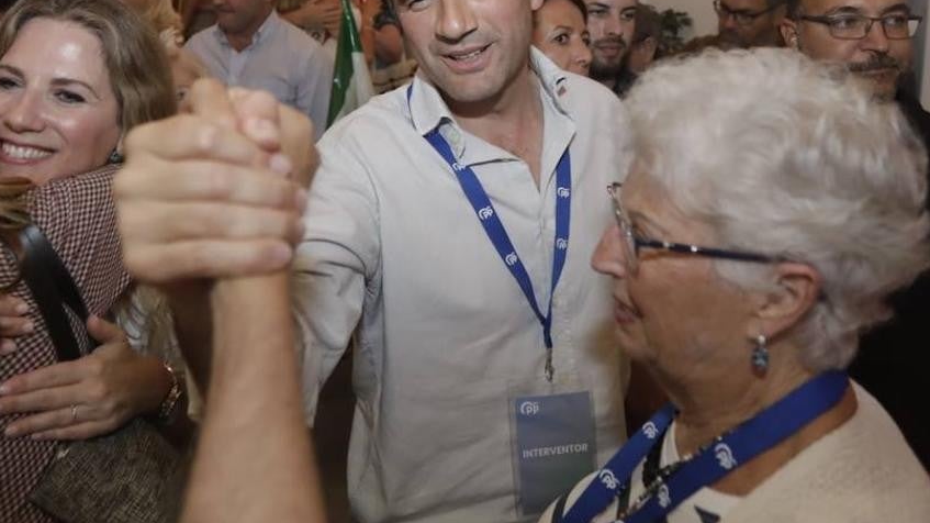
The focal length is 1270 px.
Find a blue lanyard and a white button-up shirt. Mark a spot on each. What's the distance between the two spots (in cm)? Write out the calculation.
Blue lanyard: at (505, 240), depth: about 129.3 cm
White button-up shirt: at (455, 305), depth: about 128.1 cm
Gap across the image: about 8.4 cm
Depth gap = 129.3 - 128.1 = 1.2 cm
Total distance = sqrt(gap across the image^2 + depth gap^2) = sqrt(8.4^2 + 1.2^2) = 8.5 cm
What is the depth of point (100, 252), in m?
1.162
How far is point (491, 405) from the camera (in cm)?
129.8
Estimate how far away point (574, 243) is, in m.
1.330
